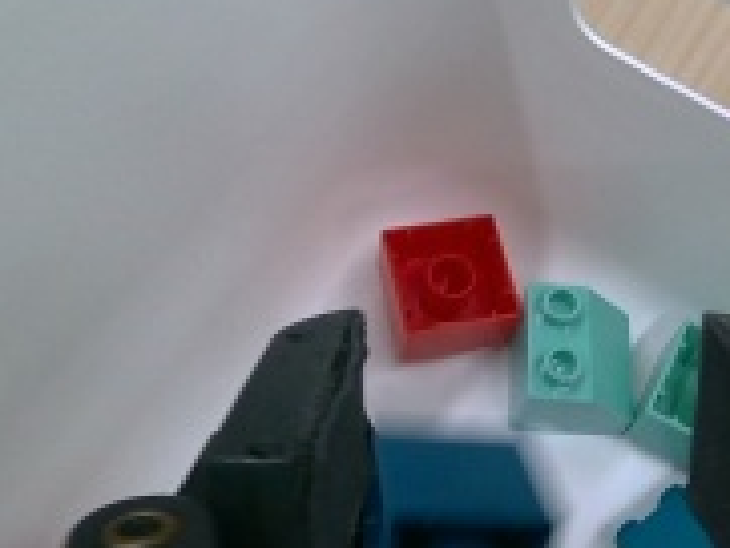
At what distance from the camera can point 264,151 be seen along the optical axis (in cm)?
20.3

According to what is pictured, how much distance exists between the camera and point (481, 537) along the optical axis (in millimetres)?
165

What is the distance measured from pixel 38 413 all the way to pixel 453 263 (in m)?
0.110

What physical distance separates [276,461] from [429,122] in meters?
0.173

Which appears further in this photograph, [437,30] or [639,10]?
[639,10]

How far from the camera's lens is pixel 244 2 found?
0.549 feet

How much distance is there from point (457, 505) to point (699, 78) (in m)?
0.200

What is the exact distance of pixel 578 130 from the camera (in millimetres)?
216

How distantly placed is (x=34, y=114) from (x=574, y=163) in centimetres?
13.6

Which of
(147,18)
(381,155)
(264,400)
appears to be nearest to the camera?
(264,400)

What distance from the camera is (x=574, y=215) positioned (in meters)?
0.242

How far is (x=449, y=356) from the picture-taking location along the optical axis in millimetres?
247

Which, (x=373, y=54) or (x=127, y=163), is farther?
(x=373, y=54)

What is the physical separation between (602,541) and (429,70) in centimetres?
13.0

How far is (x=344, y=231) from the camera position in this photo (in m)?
0.254

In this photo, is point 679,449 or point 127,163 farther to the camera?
point 679,449

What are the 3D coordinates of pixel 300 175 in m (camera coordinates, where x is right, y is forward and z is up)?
(-0.015, 0.222, 0.024)

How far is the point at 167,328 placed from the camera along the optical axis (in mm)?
208

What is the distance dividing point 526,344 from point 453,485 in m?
0.058

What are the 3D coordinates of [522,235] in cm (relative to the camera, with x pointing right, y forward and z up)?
(4.7, 25.6, 1.1)

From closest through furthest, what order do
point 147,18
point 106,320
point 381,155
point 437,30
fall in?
point 147,18 → point 106,320 → point 437,30 → point 381,155

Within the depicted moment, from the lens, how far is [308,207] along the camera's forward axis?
0.770 ft

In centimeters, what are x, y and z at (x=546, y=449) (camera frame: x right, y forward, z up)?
(5.0, 23.5, -4.8)
